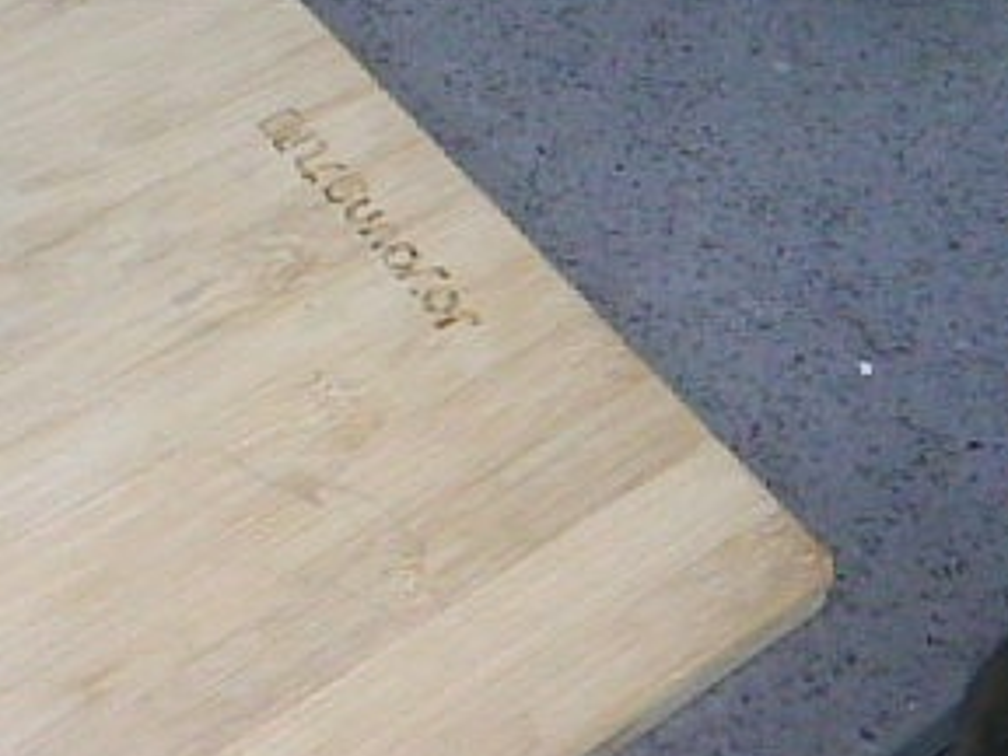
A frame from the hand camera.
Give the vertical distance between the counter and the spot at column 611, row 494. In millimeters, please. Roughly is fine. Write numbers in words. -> fifteen millimetres
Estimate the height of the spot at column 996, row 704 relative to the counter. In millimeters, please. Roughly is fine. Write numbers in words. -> one hundred ninety-eight millimetres
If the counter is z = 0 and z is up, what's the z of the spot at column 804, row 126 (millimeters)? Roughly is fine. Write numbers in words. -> zero millimetres
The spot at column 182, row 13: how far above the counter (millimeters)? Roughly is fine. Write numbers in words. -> fifteen millimetres
